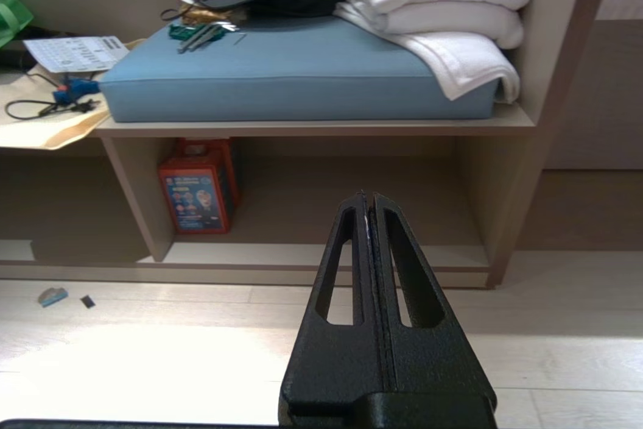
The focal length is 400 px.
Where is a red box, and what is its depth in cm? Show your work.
Location: (195, 180)
Endpoints: (189, 156), (205, 233)
Apparent size = √((205 - 189)² + (233 - 156)²) = 79 px
Actual size ≈ 19.8 cm
Depth = focal length × actual size / apparent size = 400 × 19.8 / 79 = 100.3 cm
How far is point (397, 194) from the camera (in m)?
1.124
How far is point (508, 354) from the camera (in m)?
0.825
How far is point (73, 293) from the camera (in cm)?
97.5
